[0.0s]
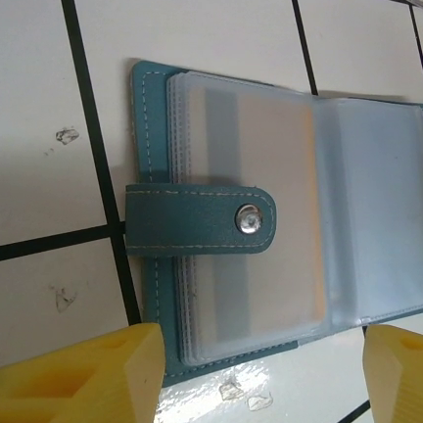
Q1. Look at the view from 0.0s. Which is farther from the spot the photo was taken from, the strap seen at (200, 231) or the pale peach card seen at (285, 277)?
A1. the pale peach card

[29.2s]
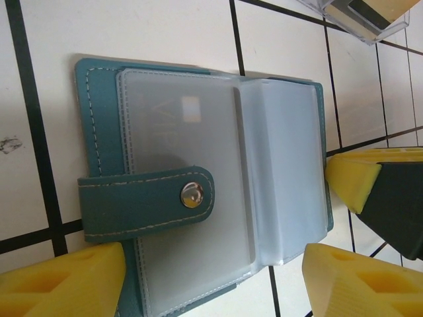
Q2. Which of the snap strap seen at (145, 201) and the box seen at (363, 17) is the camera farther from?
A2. the box

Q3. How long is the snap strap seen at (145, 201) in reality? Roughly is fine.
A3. approximately 0.05 metres

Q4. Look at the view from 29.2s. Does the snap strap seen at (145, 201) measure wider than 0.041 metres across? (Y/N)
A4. N

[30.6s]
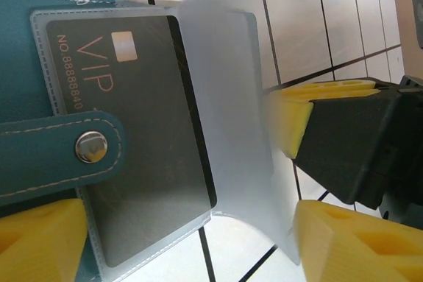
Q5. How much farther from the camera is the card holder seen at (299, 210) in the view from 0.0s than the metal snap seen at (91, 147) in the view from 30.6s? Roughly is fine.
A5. 0.05 metres

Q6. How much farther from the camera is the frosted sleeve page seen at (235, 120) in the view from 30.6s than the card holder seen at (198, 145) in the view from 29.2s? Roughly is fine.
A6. 0.05 metres

